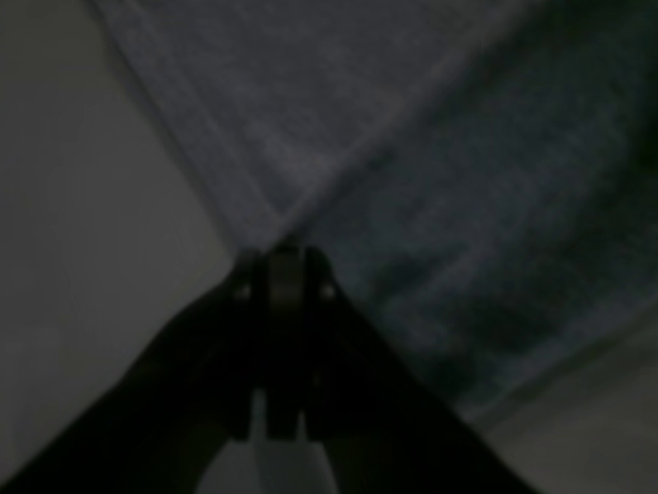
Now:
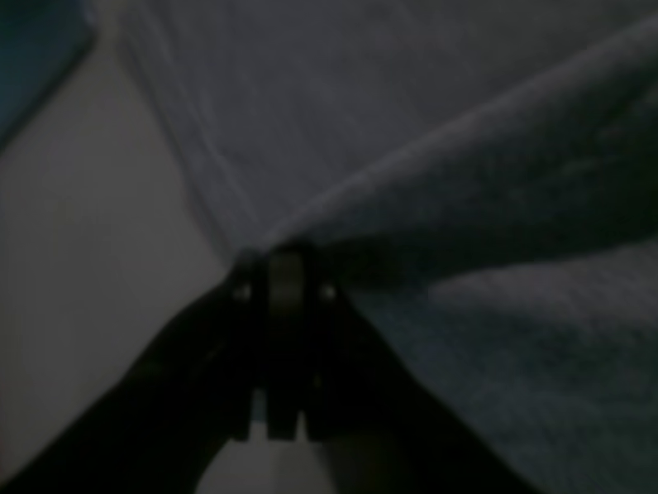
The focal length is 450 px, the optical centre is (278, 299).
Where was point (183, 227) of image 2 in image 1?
[97, 81]
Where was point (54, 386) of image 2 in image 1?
out of view
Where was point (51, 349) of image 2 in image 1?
out of view
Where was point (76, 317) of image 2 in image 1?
out of view
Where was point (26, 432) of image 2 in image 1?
out of view
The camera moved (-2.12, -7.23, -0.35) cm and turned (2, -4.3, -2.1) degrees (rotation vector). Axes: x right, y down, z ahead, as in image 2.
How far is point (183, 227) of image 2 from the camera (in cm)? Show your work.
Match in image 1: (97, 81)
Lens distortion: small
Corrected for the turn = (97, 81) rotated by (-2, 4.3, 2.1) degrees = (145, 100)
Parallax in y = 100 - 227 = -127 px
Pixels from centre = 100 - 299 = -199 px
Depth = (focal length * move down - pixels from centre * move ahead) / parallax = (450 * (-7.23) - (-199) * (-0.35)) / (-127) = (-3253.5 - 69.65) / (-127) = -3323.15 / (-127) = 26.2 cm
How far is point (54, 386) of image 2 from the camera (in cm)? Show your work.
Match in image 1: out of view, so can't triangulate
Depth: about 30.1 cm
